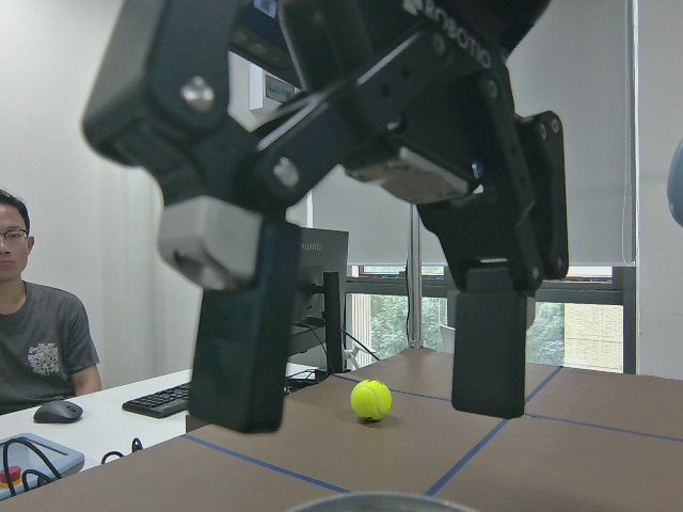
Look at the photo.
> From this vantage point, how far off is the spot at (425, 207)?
8.3 inches
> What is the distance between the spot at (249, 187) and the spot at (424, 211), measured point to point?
4.6 inches
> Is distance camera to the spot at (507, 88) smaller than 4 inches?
no
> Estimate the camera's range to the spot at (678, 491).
23.1 inches
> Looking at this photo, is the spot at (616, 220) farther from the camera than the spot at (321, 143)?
yes
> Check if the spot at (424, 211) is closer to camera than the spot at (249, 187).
no
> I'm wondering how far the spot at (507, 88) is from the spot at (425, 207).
2.2 inches
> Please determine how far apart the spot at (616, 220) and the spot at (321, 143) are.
92.1 inches
